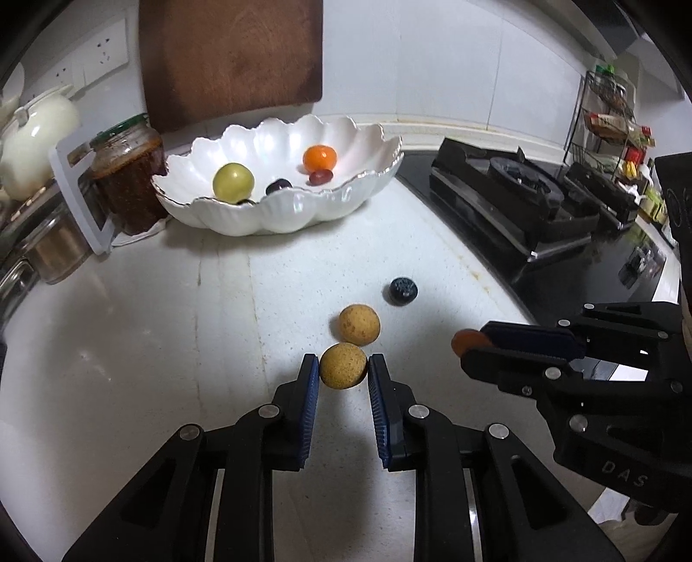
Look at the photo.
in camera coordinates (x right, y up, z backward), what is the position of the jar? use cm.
(-24.0, 12.9, -20.2)

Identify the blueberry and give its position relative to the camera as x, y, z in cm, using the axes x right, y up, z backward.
(4.3, 0.2, -18.9)

